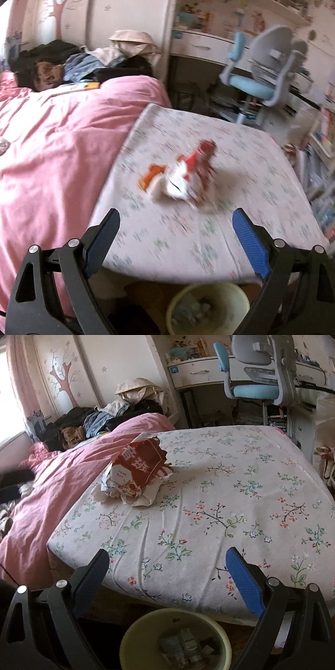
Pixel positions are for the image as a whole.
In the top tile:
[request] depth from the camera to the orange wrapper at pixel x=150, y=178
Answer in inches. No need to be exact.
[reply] About 11in from the camera.
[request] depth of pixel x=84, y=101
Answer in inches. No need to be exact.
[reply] About 17in from the camera.
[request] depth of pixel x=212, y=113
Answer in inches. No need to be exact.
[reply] About 52in from the camera.
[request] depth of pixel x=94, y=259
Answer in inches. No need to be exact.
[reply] About 3in from the camera.
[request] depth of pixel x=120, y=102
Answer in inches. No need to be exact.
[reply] About 18in from the camera.
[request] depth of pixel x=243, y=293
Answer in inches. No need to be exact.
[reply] About 11in from the camera.
